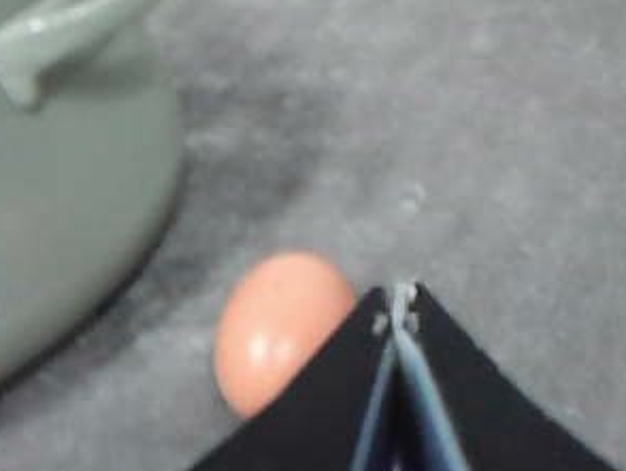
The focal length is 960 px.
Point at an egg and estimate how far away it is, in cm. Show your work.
Pixel: (292, 299)
Edges: (218, 385), (326, 261)
Size in pixels = √((326 - 218)² + (385 - 261)²) = 164 px
Real size ≈ 5.0 cm
Depth = focal length × real size / size in pixels = 960 × 5.0 / 164 = 29.3 cm
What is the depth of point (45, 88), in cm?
29.9
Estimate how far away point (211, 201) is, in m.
0.414
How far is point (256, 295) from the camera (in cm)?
29.6
